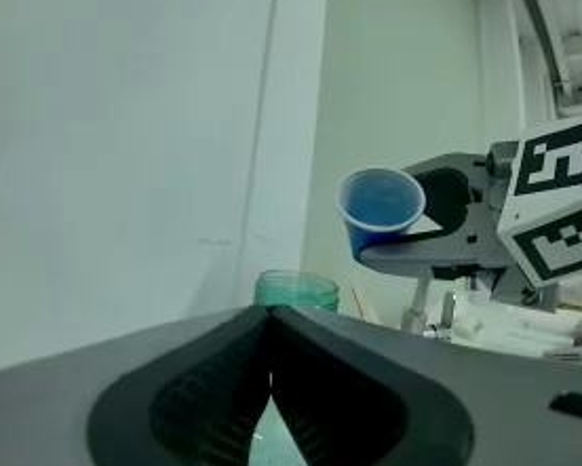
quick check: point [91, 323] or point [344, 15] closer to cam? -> That's point [91, 323].
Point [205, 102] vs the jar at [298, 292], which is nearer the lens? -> Should be the jar at [298, 292].
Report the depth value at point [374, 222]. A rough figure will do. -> Maybe 28 cm.
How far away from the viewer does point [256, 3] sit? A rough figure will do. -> The depth is 31 cm.
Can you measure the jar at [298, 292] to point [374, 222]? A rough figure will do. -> About 10 cm.
